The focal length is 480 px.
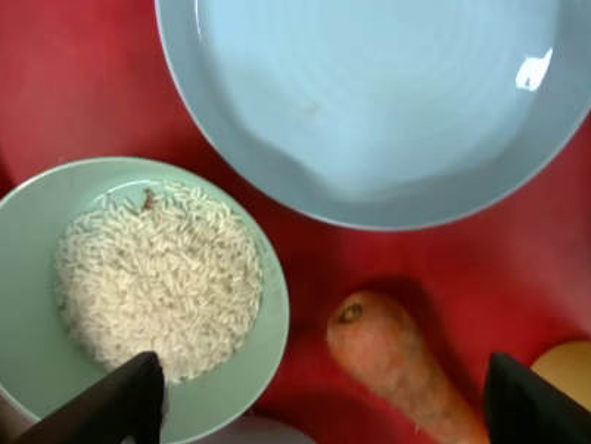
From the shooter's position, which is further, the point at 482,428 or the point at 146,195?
the point at 482,428

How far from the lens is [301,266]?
8.95 inches

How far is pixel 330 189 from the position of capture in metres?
0.206

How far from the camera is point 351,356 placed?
7.87 inches

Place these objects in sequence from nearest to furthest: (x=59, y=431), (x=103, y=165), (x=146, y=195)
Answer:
(x=59, y=431), (x=103, y=165), (x=146, y=195)

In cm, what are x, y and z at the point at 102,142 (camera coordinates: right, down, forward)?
(-8.3, -3.5, 21.1)

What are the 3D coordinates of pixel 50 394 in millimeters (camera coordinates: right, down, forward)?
(-95, 67, 193)

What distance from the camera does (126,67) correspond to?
0.664 feet

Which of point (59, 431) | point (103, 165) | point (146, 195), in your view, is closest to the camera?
point (59, 431)

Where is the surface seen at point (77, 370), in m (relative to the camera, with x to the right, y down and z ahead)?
(-0.090, 0.061, 0.205)

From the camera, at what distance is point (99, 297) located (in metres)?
0.214

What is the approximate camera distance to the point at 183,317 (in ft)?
0.697

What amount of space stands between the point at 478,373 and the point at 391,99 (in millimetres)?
148

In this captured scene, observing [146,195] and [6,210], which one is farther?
[146,195]

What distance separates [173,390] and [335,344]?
7.3 centimetres

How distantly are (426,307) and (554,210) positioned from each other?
7.8 cm

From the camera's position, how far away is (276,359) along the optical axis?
18.4cm

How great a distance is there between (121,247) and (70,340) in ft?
0.144

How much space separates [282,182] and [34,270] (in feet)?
0.353

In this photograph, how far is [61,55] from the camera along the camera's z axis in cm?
20.1

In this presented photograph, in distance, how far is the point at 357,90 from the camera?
20.2cm

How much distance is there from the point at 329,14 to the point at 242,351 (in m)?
0.145

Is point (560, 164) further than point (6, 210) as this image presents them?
Yes
